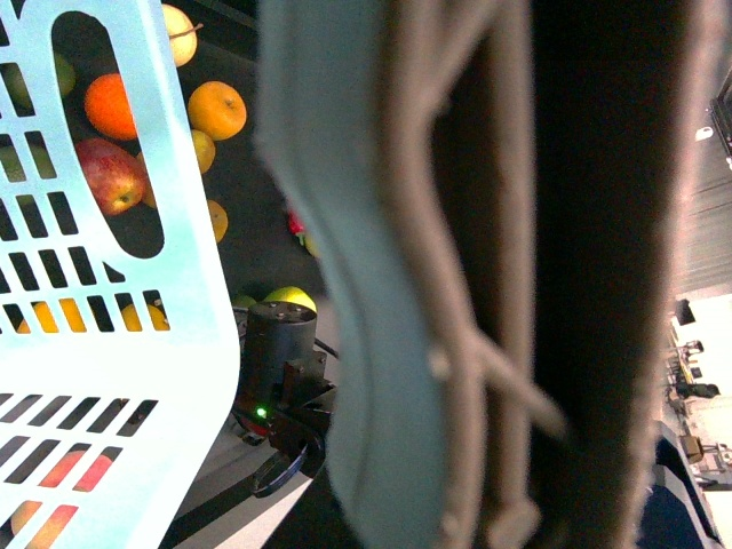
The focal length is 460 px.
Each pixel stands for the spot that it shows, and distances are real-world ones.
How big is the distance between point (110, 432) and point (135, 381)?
3.0 cm

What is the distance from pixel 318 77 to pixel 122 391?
22.9 cm

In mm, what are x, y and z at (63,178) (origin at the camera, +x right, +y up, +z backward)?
(-144, 49, -215)

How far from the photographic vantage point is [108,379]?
0.793 ft

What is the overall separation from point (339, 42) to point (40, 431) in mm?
252

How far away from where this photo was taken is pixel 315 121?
0.220 ft

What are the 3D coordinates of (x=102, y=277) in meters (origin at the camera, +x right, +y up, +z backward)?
(-0.135, 0.002, -0.232)

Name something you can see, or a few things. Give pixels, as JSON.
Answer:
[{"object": "handle", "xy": [517, 252]}]

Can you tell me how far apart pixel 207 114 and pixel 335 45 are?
666 mm

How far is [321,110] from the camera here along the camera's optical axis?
0.066 metres

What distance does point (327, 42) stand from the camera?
0.209ft

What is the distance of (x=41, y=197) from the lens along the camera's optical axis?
222mm

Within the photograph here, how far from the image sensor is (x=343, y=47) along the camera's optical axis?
6.3cm

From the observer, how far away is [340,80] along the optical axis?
64 mm

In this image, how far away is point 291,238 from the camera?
2.638 ft
